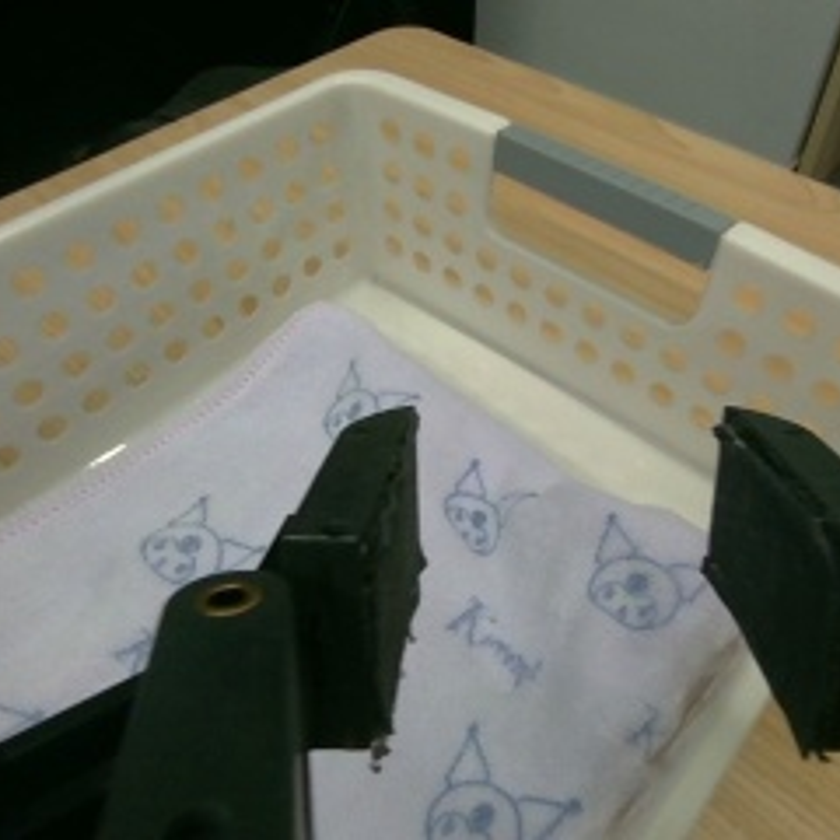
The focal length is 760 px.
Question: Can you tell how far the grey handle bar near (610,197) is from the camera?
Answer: 219mm

